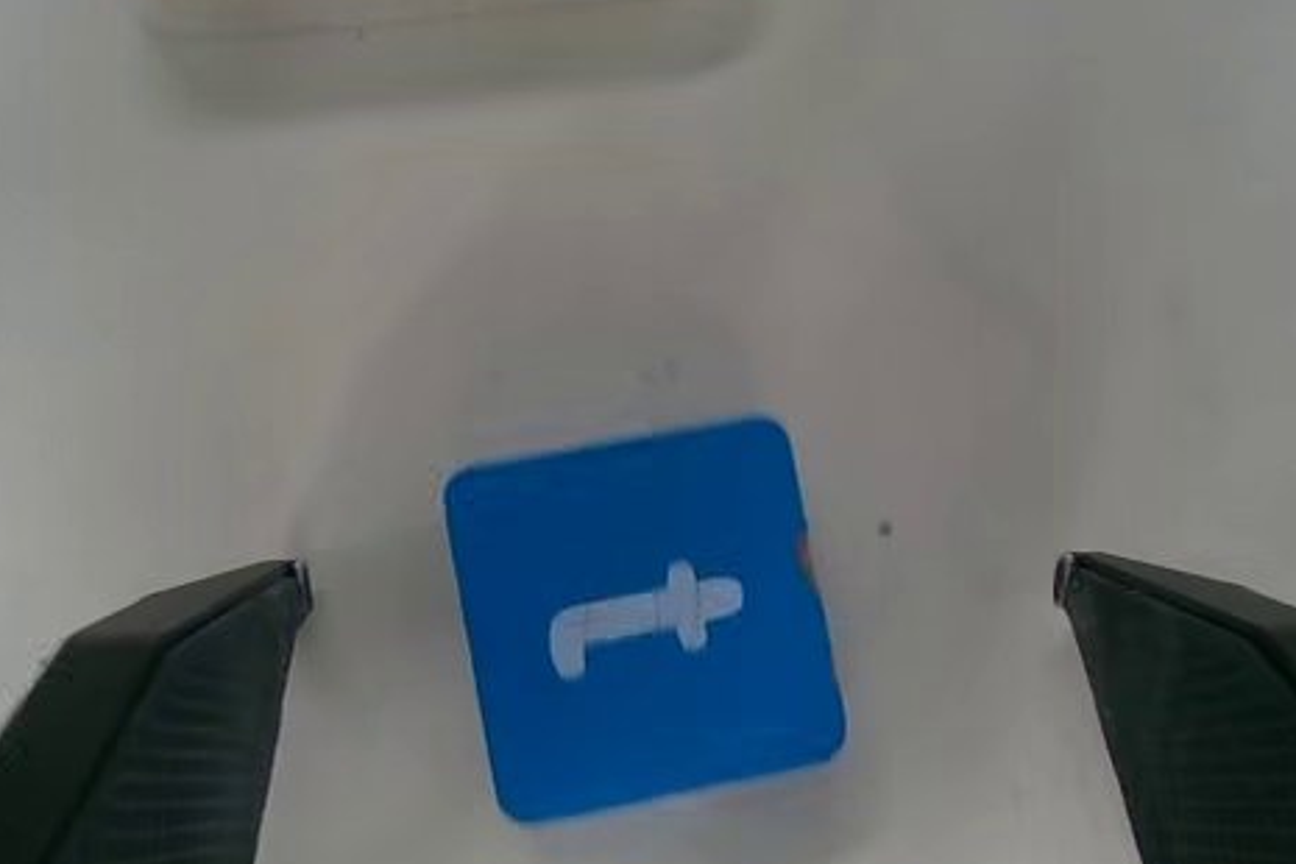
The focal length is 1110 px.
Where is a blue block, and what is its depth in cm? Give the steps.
Location: (648, 642)
Edge pixels: (610, 444), (677, 788)
Apparent size = √((677 − 610)² + (788 − 444)²) = 350 px
True size ≈ 2.9 cm
Distance from the camera = focal length × true size / apparent size = 1110 × 2.9 / 350 = 9.2 cm
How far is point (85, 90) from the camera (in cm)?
10.3
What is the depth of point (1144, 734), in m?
0.087
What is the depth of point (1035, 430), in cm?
10.8
